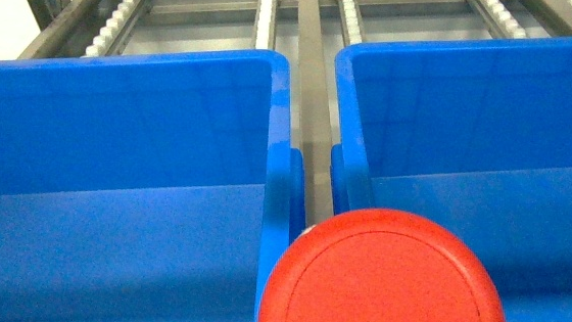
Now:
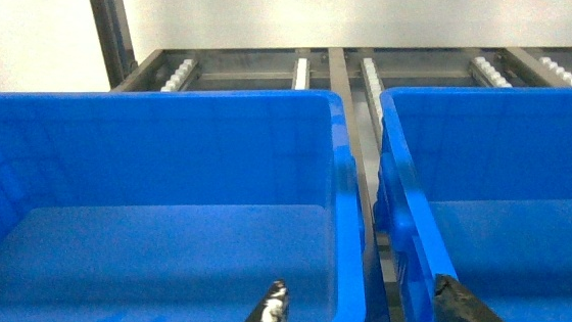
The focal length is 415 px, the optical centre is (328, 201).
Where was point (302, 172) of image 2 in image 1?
[250, 150]
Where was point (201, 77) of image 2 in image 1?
[152, 10]
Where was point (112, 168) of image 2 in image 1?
[20, 152]
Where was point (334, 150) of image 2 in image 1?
[268, 150]
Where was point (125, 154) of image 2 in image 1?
[30, 137]
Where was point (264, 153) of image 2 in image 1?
[200, 131]
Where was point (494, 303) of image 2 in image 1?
hidden
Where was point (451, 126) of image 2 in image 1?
[429, 91]
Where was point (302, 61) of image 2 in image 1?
out of view
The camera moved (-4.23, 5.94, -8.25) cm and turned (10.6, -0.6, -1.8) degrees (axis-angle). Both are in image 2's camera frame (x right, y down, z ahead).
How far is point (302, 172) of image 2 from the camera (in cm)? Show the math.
Same point in image 1: (250, 150)
Lens distortion: small
Corrected for the turn = (250, 150) rotated by (-10.6, 0.6, 1.8) degrees = (255, 225)
Shift in y = 225 − 172 = 53 px
Pixels from centre = 225 − 201 = 24 px
Depth = (focal length × move down − pixels from centre × move ahead) ÷ shift = (415 × 5.94 − 24 × (-8.25)) ÷ 53 = (2465.1 − (-198)) ÷ 53 = 2663.1 ÷ 53 = 50.2 cm
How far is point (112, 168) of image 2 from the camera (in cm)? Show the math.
Same point in image 1: (20, 152)
Lens distortion: small
Corrected for the turn = (20, 152) rotated by (-10.6, 0.6, 1.8) degrees = (29, 220)
Shift in x = 29 − 112 = -83 px
Pixels from centre = 29 − 328 = -299 px
Depth = (focal length × move right − pixels from centre × move ahead) ÷ shift = (415 × (-4.23) − (-299) × (-8.25)) ÷ (-83) = (-1755.45 − 2466.75) ÷ (-83) = -4222.2 ÷ (-83) = 50.9 cm
